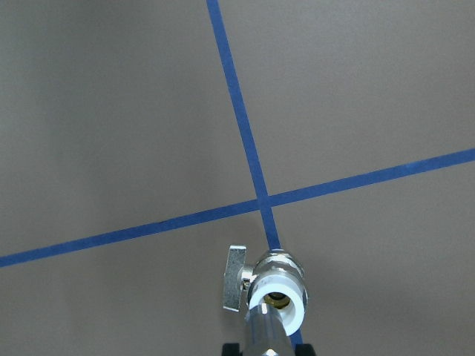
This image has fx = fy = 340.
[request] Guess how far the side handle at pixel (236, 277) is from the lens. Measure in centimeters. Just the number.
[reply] 25.8
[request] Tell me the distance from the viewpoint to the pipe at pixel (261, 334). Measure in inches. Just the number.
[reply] 6.1
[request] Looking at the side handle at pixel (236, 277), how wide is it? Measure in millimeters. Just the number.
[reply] 15
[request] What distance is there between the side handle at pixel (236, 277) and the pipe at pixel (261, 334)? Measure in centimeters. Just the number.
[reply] 10.4
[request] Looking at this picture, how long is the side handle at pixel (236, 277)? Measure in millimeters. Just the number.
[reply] 49
